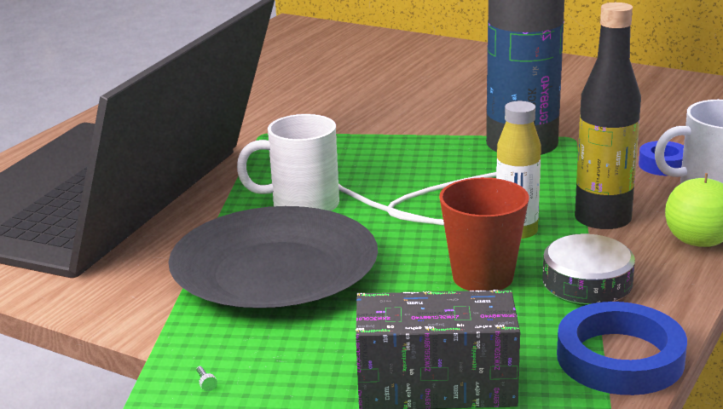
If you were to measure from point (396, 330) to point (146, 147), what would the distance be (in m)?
0.386

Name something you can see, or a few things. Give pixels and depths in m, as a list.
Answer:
- bolt (206,380): 0.964 m
- bottle (609,128): 1.154 m

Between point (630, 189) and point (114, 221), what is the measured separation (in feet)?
1.749

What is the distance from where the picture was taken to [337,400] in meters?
0.953

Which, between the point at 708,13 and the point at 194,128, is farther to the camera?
the point at 708,13

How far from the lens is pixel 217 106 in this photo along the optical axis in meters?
1.296

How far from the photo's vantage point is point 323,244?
1.182 m

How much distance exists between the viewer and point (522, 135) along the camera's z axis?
1.147 meters

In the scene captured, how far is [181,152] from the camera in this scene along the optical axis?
49.54 inches

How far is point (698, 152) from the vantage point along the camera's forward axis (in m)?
1.247

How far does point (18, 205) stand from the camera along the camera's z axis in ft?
4.196

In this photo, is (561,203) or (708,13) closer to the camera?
(561,203)

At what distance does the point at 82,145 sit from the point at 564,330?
2.308 feet

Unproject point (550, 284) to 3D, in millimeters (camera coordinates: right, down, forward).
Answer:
(178, 75, 1083)

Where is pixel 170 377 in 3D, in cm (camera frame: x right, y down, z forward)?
(-16.5, 14.9, 99.1)

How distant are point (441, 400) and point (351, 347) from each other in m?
0.120

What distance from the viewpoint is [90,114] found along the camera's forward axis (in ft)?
5.089

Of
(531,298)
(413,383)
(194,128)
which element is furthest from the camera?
(194,128)
